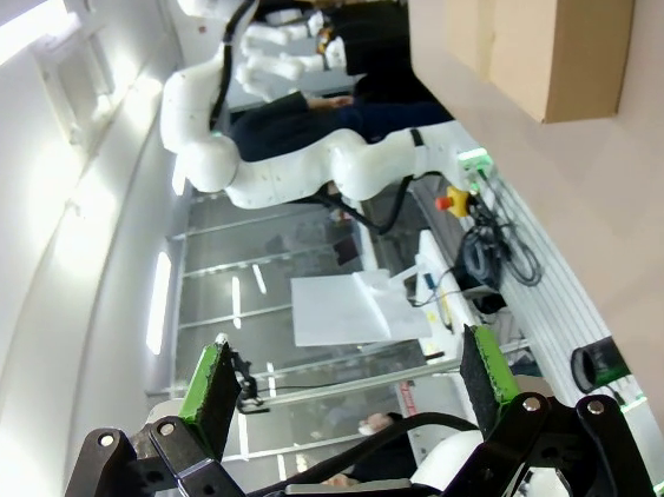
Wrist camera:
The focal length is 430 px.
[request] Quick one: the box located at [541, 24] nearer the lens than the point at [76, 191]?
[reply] yes
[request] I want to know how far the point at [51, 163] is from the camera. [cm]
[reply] Around 262.1 cm.
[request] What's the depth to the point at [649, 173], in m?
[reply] Looks like 0.348 m.
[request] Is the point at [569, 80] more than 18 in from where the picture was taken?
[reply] no
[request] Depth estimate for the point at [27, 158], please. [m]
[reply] That's 2.337 m.
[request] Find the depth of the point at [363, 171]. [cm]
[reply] Maybe 91.1 cm.
